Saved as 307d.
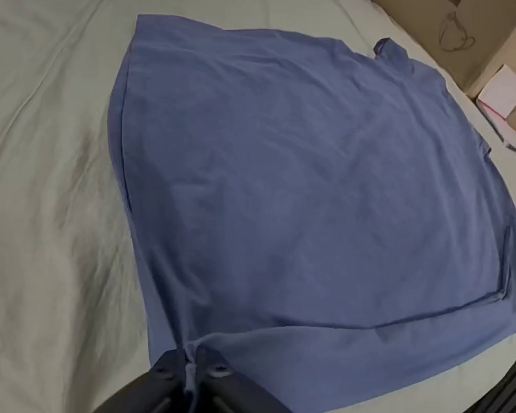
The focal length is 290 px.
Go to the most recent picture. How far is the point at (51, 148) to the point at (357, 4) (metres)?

~1.00 m

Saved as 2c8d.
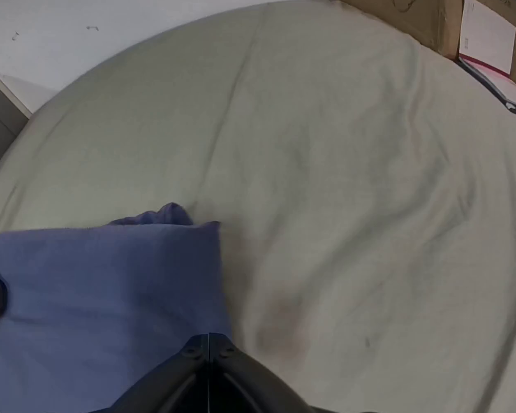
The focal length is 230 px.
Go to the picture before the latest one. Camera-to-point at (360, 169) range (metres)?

Its depth is about 0.28 m.

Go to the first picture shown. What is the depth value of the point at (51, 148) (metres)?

I'd estimate 0.20 m.

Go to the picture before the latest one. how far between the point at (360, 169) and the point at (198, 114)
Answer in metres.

Straight line: 0.16 m.

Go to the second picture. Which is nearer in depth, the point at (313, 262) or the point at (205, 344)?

That would be the point at (205, 344).

